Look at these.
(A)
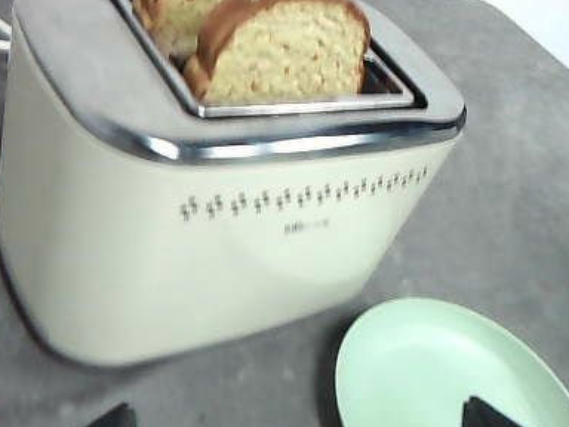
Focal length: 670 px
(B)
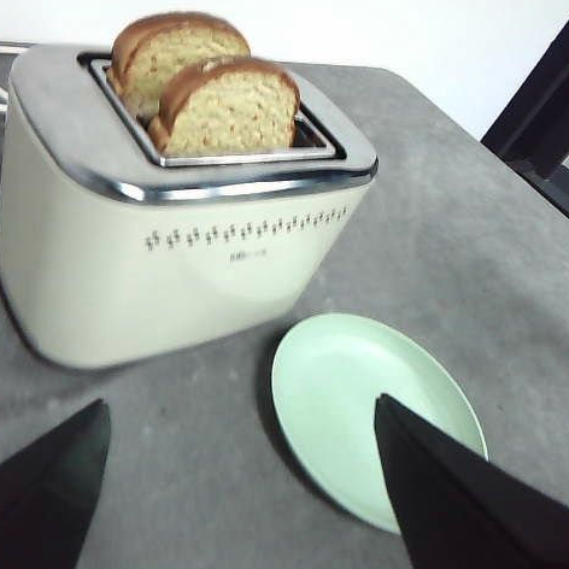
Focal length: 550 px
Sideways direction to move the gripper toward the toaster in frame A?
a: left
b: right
a
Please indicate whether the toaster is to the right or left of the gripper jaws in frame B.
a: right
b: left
b
